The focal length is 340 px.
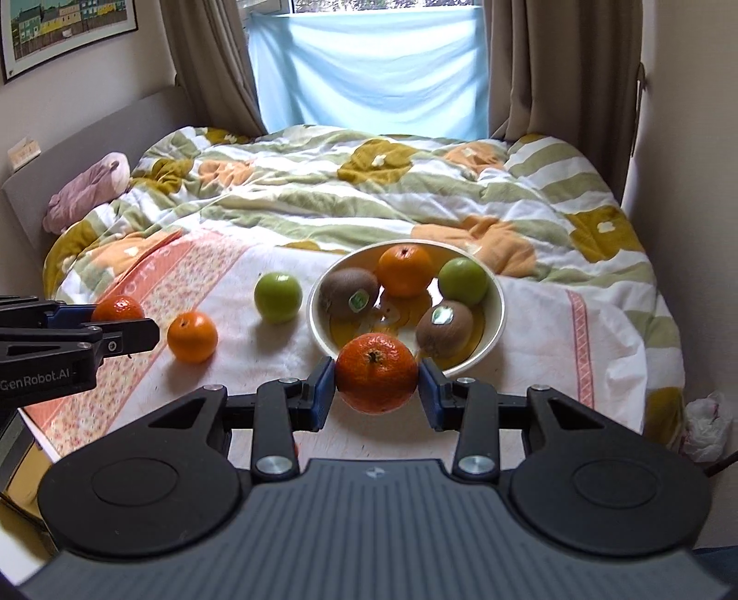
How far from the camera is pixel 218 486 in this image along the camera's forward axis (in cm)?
4.5

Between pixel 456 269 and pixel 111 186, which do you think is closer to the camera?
pixel 456 269

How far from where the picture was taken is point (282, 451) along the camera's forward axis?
0.06 m

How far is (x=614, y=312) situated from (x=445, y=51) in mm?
1376

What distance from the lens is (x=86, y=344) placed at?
10.4cm

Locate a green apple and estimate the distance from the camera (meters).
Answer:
[462, 280], 0.340 meters

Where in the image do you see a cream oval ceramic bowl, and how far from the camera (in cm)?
[496, 323], 31.6 cm

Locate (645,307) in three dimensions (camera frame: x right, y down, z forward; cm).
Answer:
(51.4, 4.5, 50.0)

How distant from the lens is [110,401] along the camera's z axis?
299mm

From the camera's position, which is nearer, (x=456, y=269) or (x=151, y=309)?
(x=456, y=269)

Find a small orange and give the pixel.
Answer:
[192,335]

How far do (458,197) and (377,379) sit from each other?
2.614ft

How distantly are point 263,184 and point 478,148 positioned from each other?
0.77 metres

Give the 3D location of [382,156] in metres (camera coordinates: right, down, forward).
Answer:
(0.028, -0.404, 1.045)

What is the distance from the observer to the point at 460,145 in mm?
1229

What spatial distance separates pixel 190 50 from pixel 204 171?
2.713ft

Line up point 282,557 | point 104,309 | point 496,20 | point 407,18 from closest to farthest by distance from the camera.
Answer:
1. point 282,557
2. point 104,309
3. point 496,20
4. point 407,18

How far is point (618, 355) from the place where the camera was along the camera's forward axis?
0.29m

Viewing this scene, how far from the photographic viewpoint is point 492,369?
0.31m

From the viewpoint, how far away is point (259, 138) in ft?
5.11
